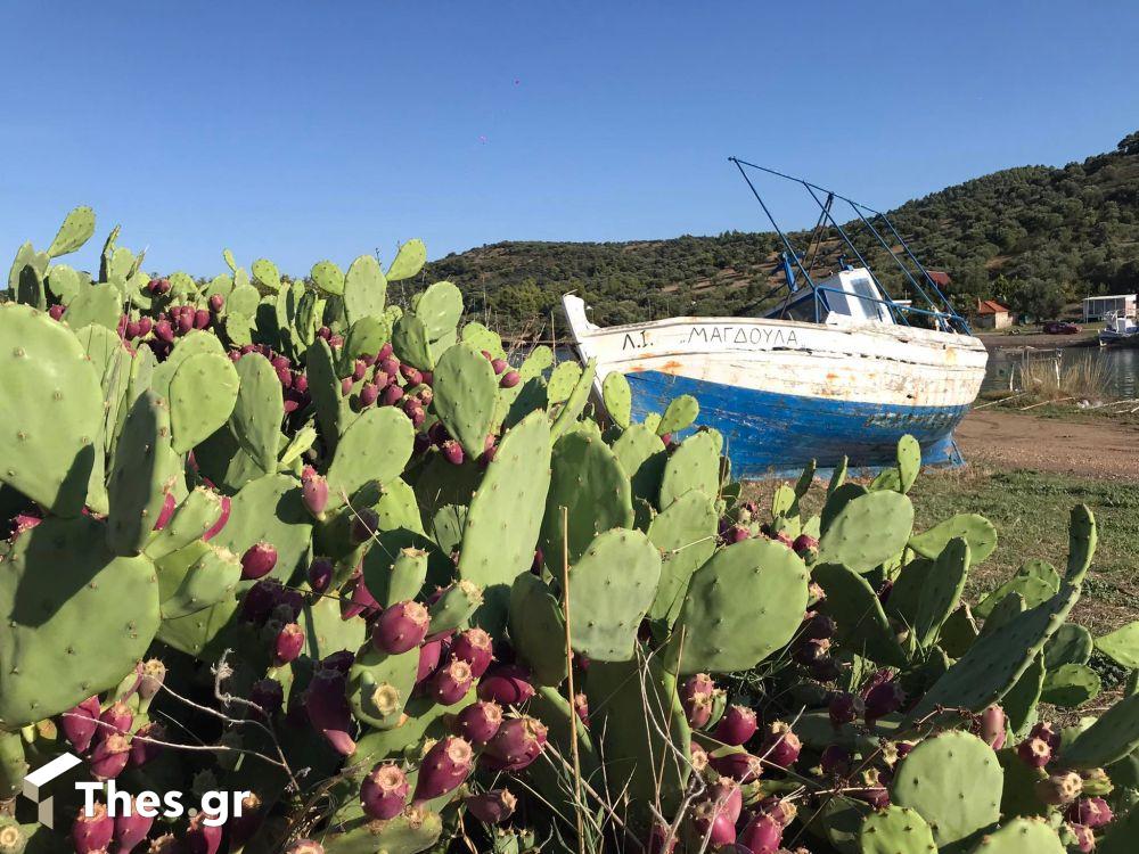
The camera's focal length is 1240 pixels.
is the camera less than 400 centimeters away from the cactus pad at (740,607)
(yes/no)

Yes.

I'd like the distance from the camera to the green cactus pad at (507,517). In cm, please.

Approximately 157.6 centimeters.

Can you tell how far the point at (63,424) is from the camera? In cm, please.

Its depth is about 144.3 centimeters.

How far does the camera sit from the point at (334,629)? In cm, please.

158.7 centimeters from the camera.

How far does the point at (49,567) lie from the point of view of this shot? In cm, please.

It's roughly 141.1 centimeters from the lens.

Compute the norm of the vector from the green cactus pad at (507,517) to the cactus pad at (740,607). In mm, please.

About 314 millimeters, straight-line.

